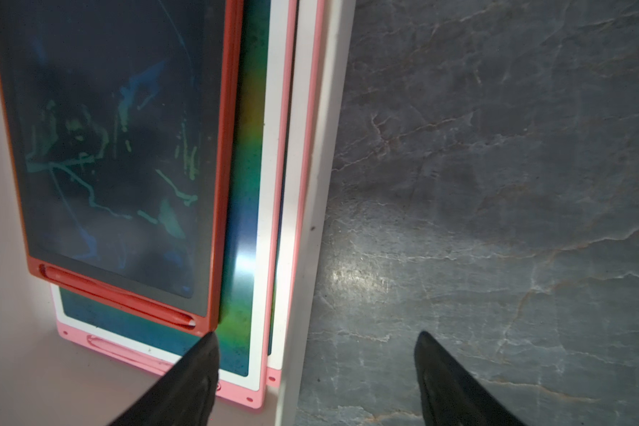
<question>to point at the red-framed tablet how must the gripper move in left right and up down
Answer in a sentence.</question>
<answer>To face the red-framed tablet head-on, the hand should translate 4.1 in to the left and 3.6 in up.</answer>
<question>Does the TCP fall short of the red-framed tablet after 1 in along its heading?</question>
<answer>yes</answer>
